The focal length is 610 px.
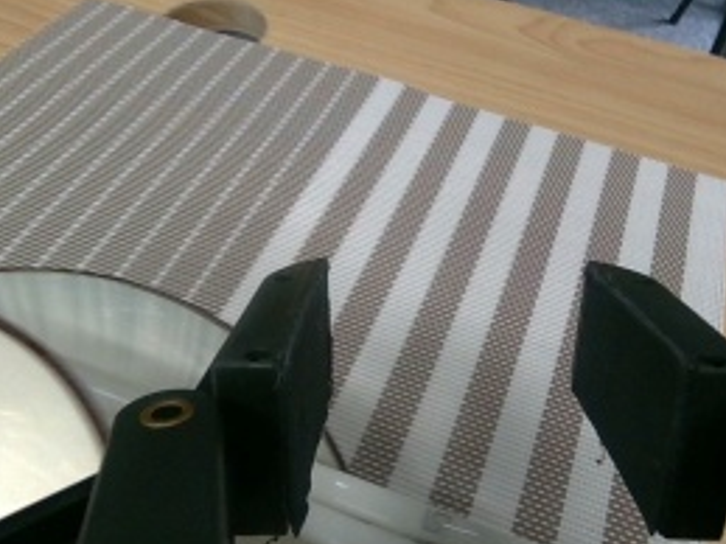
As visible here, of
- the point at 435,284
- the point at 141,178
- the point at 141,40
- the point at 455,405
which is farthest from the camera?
the point at 141,40

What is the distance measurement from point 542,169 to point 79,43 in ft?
0.680

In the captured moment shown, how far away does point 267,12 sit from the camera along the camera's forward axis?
29.4 cm

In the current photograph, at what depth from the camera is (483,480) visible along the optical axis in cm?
16.1

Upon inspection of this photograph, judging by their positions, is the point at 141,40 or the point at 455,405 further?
the point at 141,40

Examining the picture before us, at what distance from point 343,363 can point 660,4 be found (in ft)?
5.385

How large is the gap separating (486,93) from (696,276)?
0.115 m

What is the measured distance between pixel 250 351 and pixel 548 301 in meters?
0.142

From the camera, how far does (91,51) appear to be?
271mm

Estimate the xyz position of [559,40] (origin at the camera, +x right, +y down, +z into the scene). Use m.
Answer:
(0.094, -0.110, 0.286)

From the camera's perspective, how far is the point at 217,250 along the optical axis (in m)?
0.205

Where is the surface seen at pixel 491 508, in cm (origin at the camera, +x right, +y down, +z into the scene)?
(3.4, 6.2, 15.6)

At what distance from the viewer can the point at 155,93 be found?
0.835 feet

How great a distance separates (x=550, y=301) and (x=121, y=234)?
0.475 feet

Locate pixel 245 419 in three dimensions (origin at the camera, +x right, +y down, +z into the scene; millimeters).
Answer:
(-14, 17, 72)

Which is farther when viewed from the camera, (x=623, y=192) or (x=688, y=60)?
(x=688, y=60)

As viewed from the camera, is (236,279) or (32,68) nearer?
(236,279)

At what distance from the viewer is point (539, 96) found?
26.0 cm

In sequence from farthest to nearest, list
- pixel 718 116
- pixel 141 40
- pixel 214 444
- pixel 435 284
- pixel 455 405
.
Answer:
pixel 141 40, pixel 718 116, pixel 435 284, pixel 455 405, pixel 214 444

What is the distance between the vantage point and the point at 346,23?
0.951 ft

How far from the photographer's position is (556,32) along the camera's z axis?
29.1cm

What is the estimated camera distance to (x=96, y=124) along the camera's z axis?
24.3 cm

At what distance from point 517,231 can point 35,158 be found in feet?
0.585
